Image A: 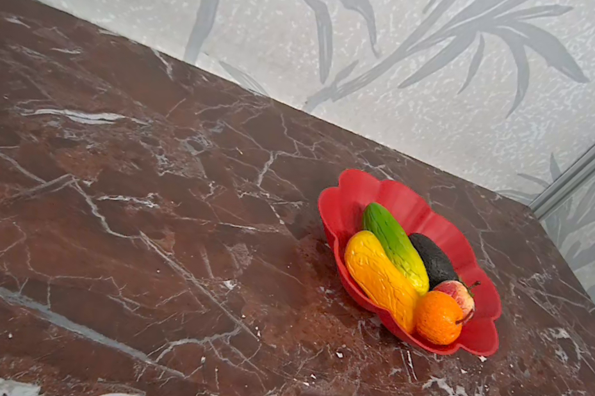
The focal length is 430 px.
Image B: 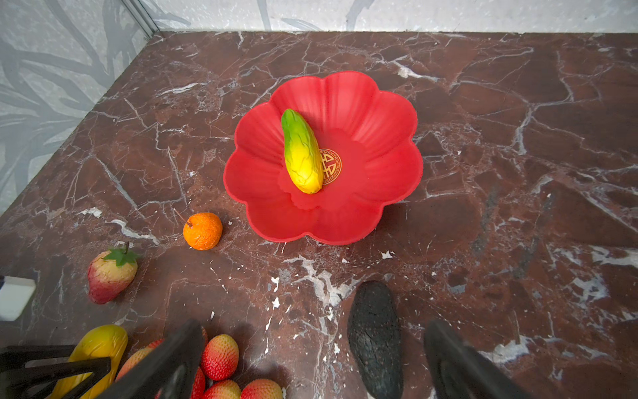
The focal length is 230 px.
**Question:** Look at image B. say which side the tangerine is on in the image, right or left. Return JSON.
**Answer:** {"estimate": "left"}

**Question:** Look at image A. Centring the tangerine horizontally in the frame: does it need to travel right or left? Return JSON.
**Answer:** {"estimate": "left"}

